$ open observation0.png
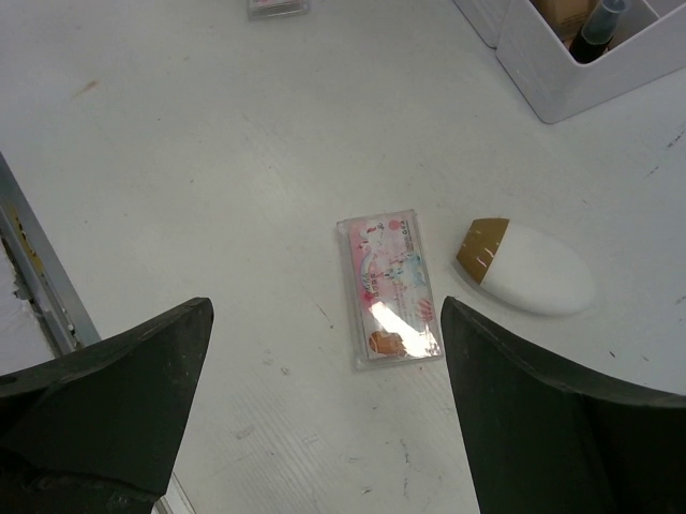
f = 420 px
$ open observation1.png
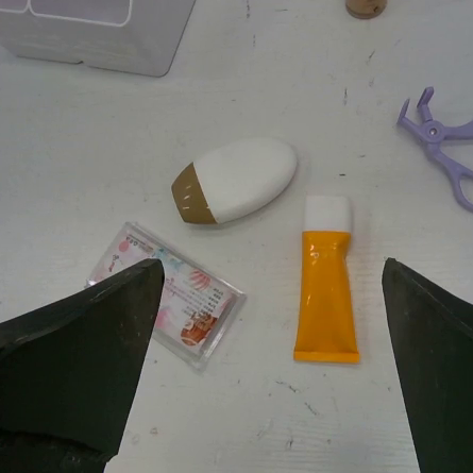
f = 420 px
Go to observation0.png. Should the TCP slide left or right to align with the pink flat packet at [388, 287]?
right
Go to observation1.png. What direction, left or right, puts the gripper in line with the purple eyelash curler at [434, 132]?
right
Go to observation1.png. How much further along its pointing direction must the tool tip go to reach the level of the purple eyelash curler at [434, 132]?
0.168 m
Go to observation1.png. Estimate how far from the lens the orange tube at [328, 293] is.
0.284 m
